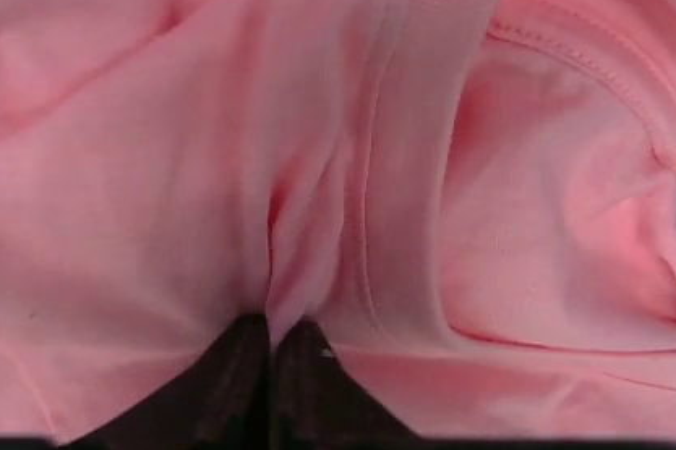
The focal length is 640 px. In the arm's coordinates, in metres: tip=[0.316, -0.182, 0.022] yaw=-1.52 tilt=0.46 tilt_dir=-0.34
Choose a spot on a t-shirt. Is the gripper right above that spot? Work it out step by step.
T-shirt: pixel (112, 152)
Where the gripper would land: (274, 330)
Error right in the image ≈ -0.031 m
Error up in the image ≈ 0.046 m
Image right, in the arm's axes = (cos(yaw), sin(yaw)) = (cos(-1.52), sin(-1.52)) = (0.051, -0.999)
Image up, in the arm's axes = (-sin(yaw), cos(yaw)) = (0.999, 0.051)
Move = error right · image right + error up · image up = -0.031 · (0.051, -0.999) + 0.046 · (0.999, 0.051) = (0.044, 0.033) m
Goal = tip + move = (0.316, -0.182) + (0.044, 0.033) = (0.360, -0.149) m
Distance to move = √(0.044² + 0.033²) = 0.055 m
Lined up (within 0.02 m)? 0.055 ≥ 0.02, so no
